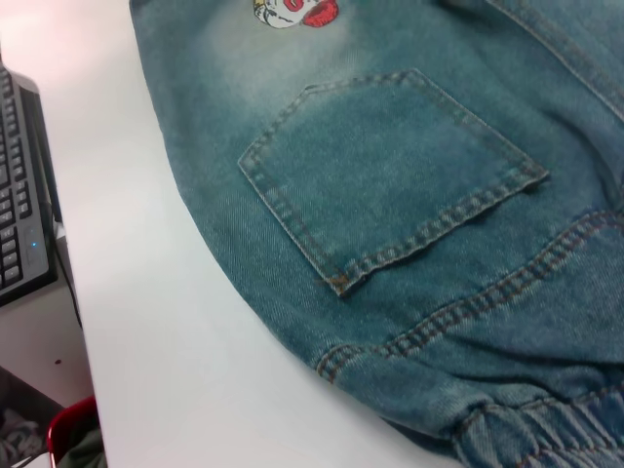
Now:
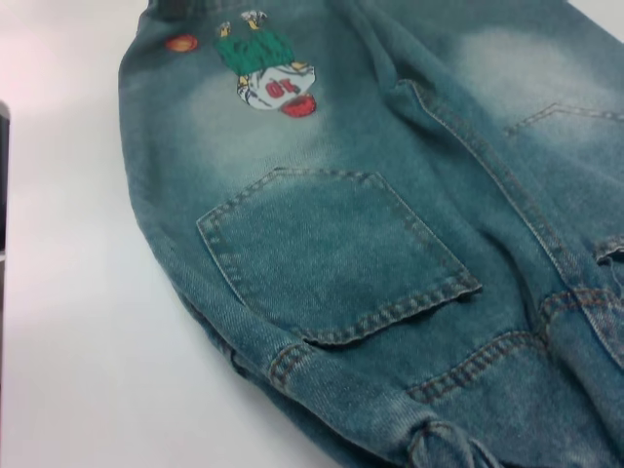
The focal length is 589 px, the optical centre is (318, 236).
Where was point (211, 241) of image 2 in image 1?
[255, 179]
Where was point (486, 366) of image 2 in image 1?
[566, 254]
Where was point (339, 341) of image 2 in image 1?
[401, 255]
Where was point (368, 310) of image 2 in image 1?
[427, 218]
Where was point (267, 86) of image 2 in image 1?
[284, 0]
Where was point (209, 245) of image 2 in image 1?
[254, 183]
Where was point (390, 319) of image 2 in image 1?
[452, 223]
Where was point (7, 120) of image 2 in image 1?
[36, 94]
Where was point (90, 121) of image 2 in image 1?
[114, 76]
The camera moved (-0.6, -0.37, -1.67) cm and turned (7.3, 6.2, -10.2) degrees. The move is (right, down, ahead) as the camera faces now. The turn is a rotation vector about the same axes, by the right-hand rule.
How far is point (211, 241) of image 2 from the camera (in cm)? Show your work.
Same point in image 1: (255, 179)
Lens distortion: small
Without the rotation = (255, 179) rotated by (-7.3, -6.2, 10.2) degrees = (195, 237)
Shift in x = 195 − 211 = -16 px
Pixels from centre = 195 − 318 = -123 px
Depth = (focal length × move right − pixels from centre × move ahead) ÷ shift = (589 × (-0.6) − (-123) × (-1.67)) ÷ (-16) = (-353.4 − 205.41) ÷ (-16) = -558.81 ÷ (-16) = 34.9 cm
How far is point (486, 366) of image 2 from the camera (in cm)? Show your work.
Same point in image 1: (566, 254)
Lens distortion: small
Without the rotation = (566, 254) rotated by (-7.3, -6.2, 10.2) degrees = (484, 365)
Shift in x = 484 − 486 = -2 px, too small to triangulate
Depth ≈ 28.2 cm
